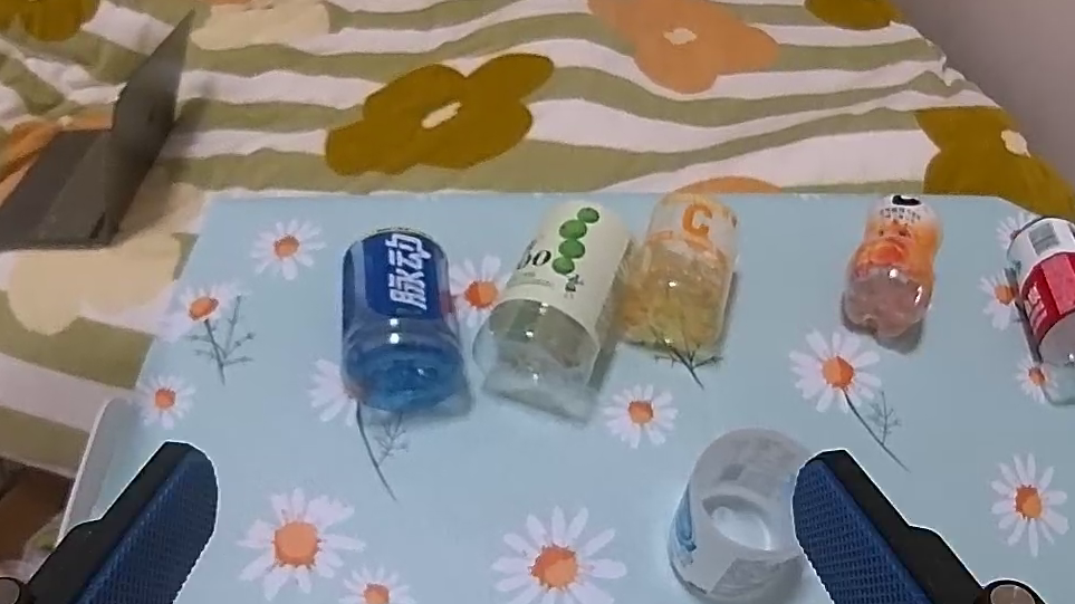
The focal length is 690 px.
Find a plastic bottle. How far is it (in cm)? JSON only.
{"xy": [541, 344], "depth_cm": 35.4}
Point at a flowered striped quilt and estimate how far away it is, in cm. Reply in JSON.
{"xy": [702, 42], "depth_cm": 99.6}
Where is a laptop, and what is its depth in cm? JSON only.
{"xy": [82, 183], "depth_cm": 81.7}
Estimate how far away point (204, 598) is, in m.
0.299
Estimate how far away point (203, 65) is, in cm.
98.1
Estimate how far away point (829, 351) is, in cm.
39.7
